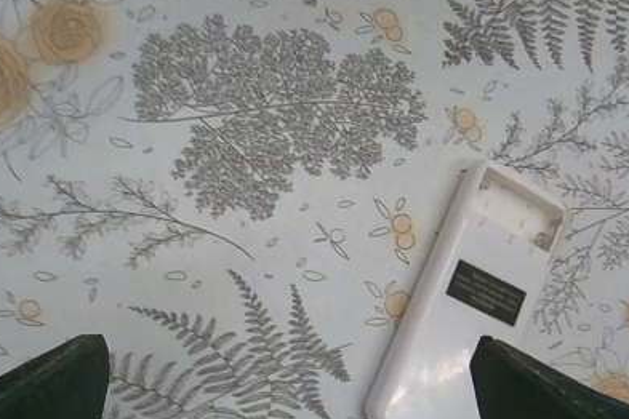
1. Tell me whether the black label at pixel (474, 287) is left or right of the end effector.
Right.
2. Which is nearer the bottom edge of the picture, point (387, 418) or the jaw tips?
Point (387, 418).
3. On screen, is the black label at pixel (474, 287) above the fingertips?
Yes.
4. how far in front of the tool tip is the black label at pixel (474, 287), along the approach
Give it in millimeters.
Approx. 91 mm.
